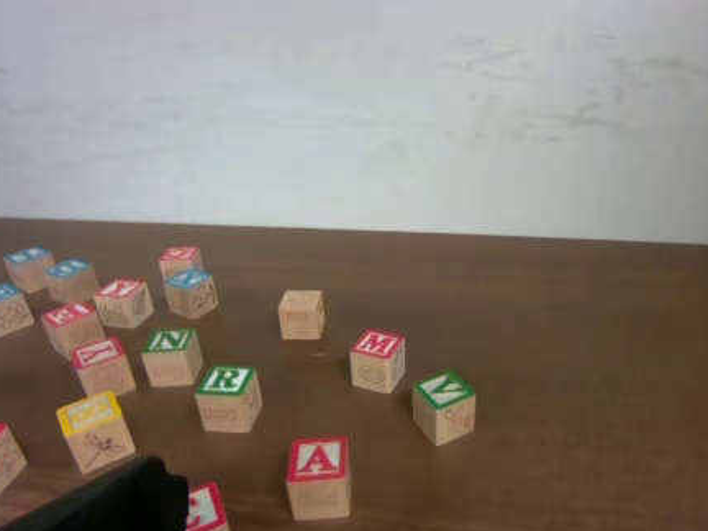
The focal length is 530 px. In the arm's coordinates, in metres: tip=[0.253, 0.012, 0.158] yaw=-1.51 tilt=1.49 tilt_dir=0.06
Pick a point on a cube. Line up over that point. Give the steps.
Cube: pixel (92, 420)
Spot straight below the gripper: below the image
Offset right in the image ≈ -0.198 m
Offset up in the image ≈ 0.166 m
Image right, in the arm's axes = (cos(yaw), sin(yaw)) = (cos(-1.51), sin(-1.51)) = (0.061, -0.998)
Image up, in the arm's axes = (-sin(yaw), cos(yaw)) = (0.998, 0.061)
Move = offset right · image right + offset up · image up = -0.198 · (0.061, -0.998) + 0.166 · (0.998, 0.061) = (0.154, 0.208) m
New position = tip + move = (0.253, 0.012) + (0.154, 0.208) = (0.407, 0.220) m
Length of the move = √(0.154² + 0.208²) = 0.259 m
Lined up to begin with (within 0.02 m)? 0.259 ≥ 0.02, so no
